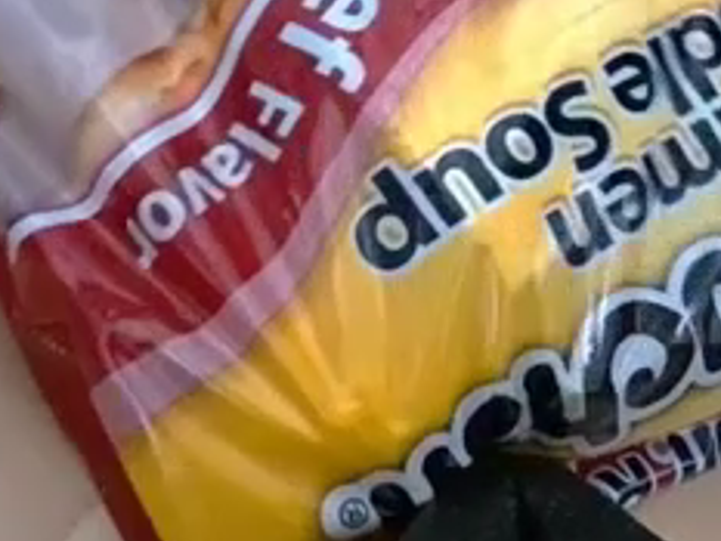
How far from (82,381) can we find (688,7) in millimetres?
71

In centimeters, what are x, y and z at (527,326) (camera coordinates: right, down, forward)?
(1.6, 0.5, 9.2)

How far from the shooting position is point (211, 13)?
0.10 meters

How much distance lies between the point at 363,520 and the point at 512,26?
0.05 m

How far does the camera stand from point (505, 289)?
9.2 centimetres

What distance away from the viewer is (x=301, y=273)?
9.3 cm

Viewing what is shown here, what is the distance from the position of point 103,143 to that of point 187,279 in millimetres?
16

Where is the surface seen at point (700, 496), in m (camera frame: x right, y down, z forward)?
(0.034, 0.023, 0.098)

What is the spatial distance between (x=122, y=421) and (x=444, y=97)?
43 millimetres

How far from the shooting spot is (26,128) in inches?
3.95

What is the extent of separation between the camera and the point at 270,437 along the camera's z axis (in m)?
0.09

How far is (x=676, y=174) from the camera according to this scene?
97 millimetres

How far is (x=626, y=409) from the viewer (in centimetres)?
9.5

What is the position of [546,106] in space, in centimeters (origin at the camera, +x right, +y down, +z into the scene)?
(1.8, -1.6, 9.7)

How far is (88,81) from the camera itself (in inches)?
3.91

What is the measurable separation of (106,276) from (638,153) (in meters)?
0.05

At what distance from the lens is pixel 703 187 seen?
3.84 inches
